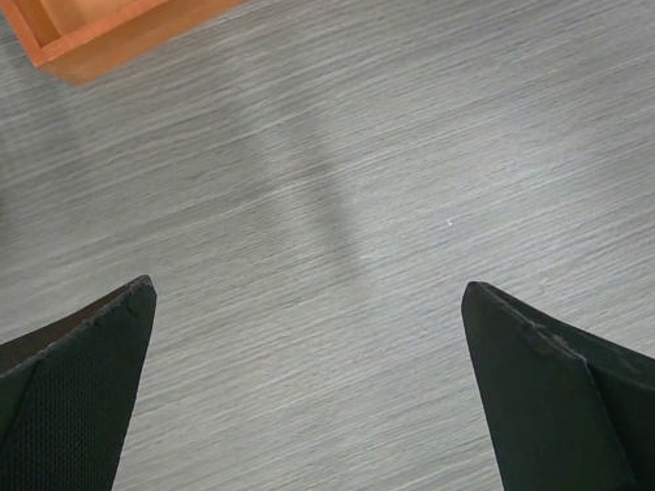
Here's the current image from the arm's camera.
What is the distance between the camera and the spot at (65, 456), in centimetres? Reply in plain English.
Along the camera's viewing axis, the spot at (65, 456) is 9.5 cm out.
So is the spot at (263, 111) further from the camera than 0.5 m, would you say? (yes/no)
No
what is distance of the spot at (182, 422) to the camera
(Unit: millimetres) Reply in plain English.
In this image, the depth of the spot at (182, 422) is roughly 298 mm.
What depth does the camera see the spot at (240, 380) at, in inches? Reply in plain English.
The depth of the spot at (240, 380) is 11.8 in.
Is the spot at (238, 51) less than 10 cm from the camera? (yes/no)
No
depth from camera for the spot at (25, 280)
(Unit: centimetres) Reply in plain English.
From where the picture was taken, the spot at (25, 280) is about 28.0 cm away.
